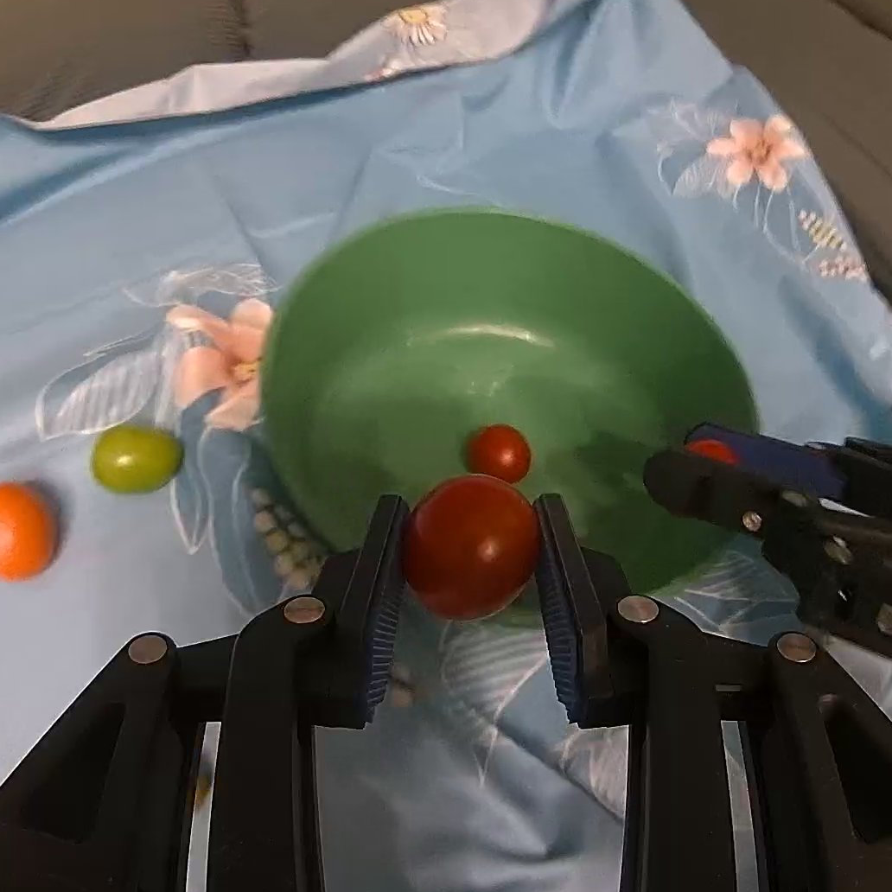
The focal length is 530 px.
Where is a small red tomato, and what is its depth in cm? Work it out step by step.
Position in the image: (500, 453)
Edge pixels: (466, 442), (532, 461)
Apparent size = sqrt((532 - 466)**2 + (461 - 442)**2) = 69 px
Actual size ~ 3.2 cm
Depth = focal length * actual size / apparent size = 530 * 3.2 / 69 = 24.6 cm
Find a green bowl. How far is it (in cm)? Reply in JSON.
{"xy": [391, 334], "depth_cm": 27.9}
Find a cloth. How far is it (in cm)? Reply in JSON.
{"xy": [46, 231], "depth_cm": 31.5}
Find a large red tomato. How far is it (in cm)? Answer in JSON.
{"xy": [469, 546], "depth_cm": 10.0}
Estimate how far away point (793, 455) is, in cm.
15.8
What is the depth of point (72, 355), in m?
0.242
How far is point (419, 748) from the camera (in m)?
0.148
